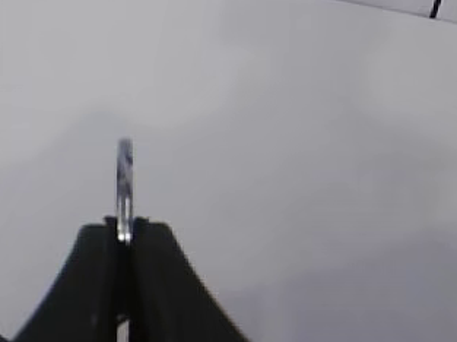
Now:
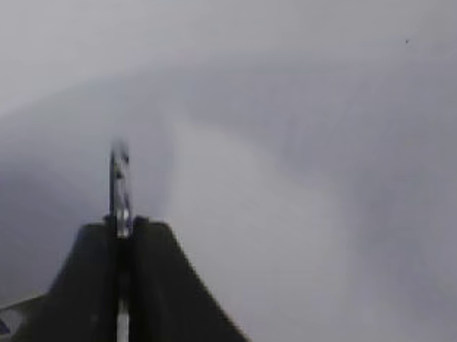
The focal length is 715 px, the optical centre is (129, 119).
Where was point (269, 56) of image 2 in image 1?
[259, 287]
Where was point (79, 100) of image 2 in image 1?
hidden
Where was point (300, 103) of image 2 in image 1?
[283, 327]
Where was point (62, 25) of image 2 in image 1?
hidden
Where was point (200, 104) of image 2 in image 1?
hidden
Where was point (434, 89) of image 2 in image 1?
[388, 325]
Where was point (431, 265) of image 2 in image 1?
out of view
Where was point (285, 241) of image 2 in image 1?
out of view
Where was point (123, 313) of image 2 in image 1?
on the gripper
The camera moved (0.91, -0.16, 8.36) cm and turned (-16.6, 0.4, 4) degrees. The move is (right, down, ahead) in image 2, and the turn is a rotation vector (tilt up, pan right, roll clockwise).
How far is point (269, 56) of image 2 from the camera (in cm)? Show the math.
Same point in image 1: (259, 287)
Lens distortion: small
With the camera's turn undone = (259, 287) rotated by (16.6, -0.4, -4) degrees = (255, 68)
Shift in x = 255 - 269 = -14 px
Pixels from centre = 255 - 129 = 126 px
Depth = (focal length · move right - pixels from centre · move ahead) / shift = (715 · 0.91 - 126 · 8.36) / (-14) = (650.65 - 1053.36) / (-14) = -402.71 / (-14) = 28.8 cm
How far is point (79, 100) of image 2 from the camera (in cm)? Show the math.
Same point in image 1: hidden, so can't triangulate
Depth by eye ≈ 28.6 cm
